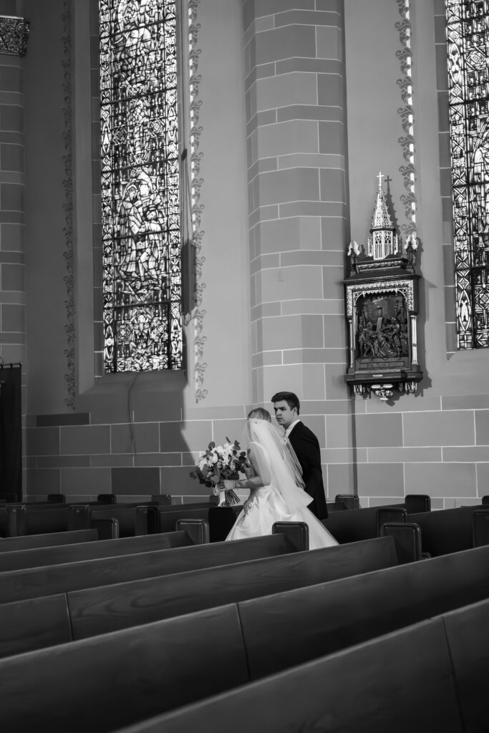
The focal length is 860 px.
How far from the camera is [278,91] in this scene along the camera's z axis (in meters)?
9.16

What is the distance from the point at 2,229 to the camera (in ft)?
36.1

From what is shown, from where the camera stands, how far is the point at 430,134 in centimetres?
897

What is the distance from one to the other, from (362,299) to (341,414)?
47.1 inches

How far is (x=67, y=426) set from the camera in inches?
418

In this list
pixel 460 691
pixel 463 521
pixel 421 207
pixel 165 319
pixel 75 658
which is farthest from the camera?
pixel 165 319

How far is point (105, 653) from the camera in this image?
2146 millimetres

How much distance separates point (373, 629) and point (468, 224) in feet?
21.8

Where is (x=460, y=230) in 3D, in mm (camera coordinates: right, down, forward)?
(2251, -1413, 8945)

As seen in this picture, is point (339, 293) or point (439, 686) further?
point (339, 293)

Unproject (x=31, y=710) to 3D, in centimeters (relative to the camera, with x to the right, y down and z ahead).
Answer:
(-48, 78, 195)

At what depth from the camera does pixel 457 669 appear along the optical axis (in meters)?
2.49

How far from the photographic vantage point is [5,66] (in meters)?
11.2

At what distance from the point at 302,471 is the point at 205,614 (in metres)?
3.67

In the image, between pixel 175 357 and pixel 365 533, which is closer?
pixel 365 533

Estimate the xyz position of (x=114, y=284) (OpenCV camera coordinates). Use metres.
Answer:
(-1.65, -1.04, 10.85)

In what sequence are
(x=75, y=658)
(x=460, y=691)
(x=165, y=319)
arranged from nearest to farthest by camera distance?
(x=75, y=658) → (x=460, y=691) → (x=165, y=319)

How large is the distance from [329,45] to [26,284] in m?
4.78

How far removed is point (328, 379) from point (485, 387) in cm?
155

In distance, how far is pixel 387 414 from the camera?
28.5 feet

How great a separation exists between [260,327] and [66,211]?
3.43 m

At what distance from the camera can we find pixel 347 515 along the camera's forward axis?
5.81m
